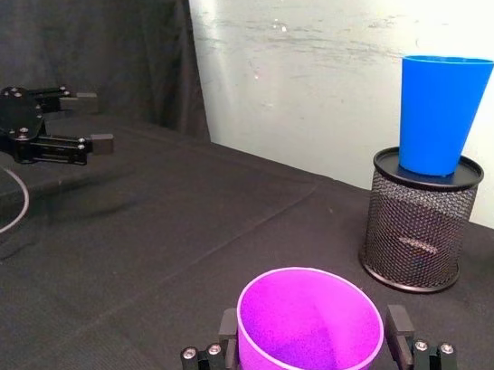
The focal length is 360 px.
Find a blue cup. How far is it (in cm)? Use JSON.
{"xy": [443, 87], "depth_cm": 23.7}
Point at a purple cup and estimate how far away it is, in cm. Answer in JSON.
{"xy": [310, 330], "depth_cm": 16.9}
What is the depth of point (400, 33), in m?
0.655
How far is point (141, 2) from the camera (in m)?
0.771
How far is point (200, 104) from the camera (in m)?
0.928
